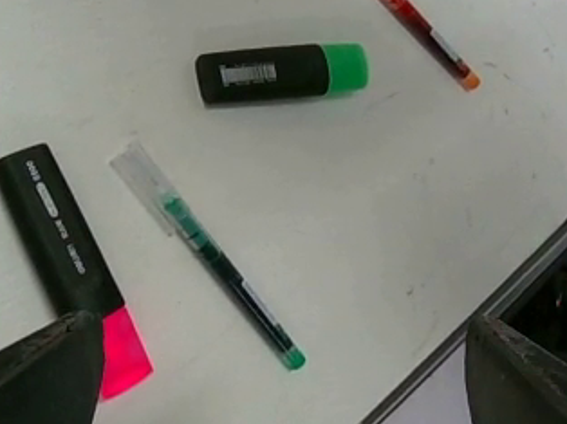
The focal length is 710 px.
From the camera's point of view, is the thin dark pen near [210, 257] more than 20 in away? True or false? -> False
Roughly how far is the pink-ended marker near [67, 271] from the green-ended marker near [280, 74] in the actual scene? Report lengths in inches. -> 5.8
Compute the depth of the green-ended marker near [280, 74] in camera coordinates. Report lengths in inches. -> 14.2
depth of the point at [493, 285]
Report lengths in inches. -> 19.4
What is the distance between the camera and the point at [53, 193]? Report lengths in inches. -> 11.1
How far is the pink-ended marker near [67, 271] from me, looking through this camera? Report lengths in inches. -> 11.0
